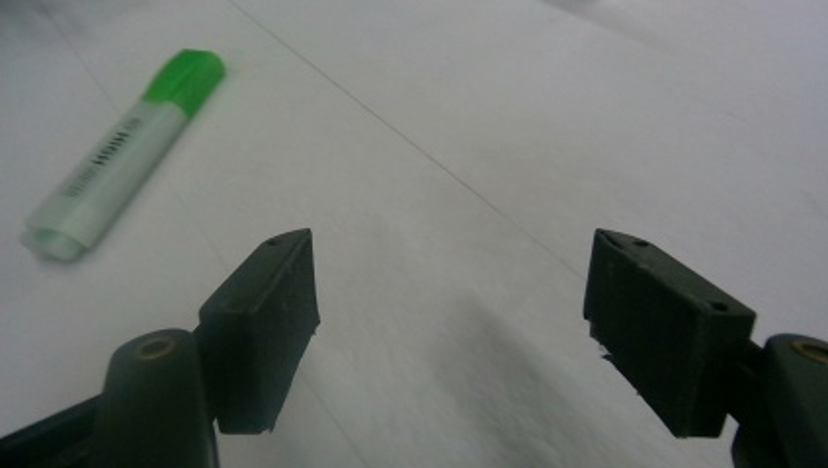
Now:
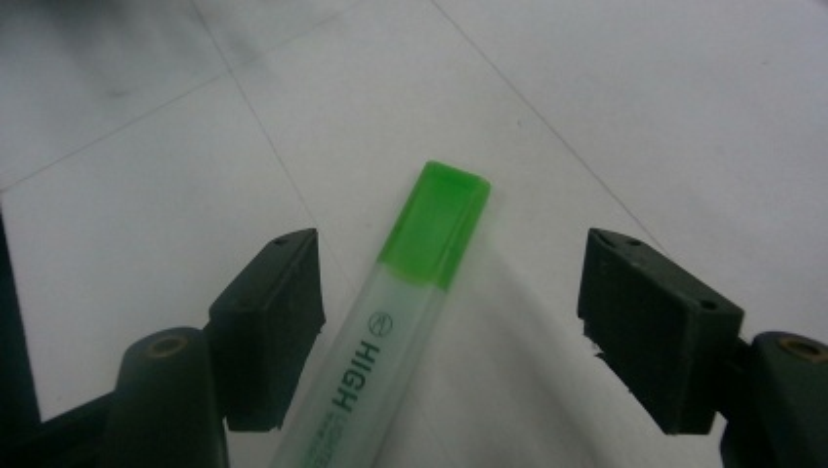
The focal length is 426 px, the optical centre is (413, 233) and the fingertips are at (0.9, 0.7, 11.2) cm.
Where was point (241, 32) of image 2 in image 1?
[75, 16]
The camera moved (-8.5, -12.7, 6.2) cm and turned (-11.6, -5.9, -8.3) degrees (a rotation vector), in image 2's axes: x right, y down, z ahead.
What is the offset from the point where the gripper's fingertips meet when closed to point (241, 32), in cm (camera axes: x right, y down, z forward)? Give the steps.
Same point in image 1: (75, 16)
Lens distortion: small
Without the rotation = (75, 16) rotated by (11.6, 5.9, 8.3) degrees = (142, -134)
Shift in y = -134 − 32 = -166 px
Pixels from centre = -134 − 233 = -367 px
Depth = (focal length × move down − pixels from centre × move ahead) / shift = (426 × (-12.7) − (-367) × 6.2) / (-166) = (-5410.2 − (-2275.4)) / (-166) = -3134.8 / (-166) = 18.9 cm
Right of the camera = (x − centre x) × depth / focal length = (241 − 413) × 18.9 / 426 = -7.6 cm
Down from the camera = (y − centre y) × depth / focal length = (32 − 233) × 18.9 / 426 = -8.9 cm
From the fingertips = (right, down, depth) − fingertips = (-7.6, -8.9, 18.9) − (0.9, 0.7, 11.2) = (-8.5, -9.6, 7.7) cm
Between the fingers? no
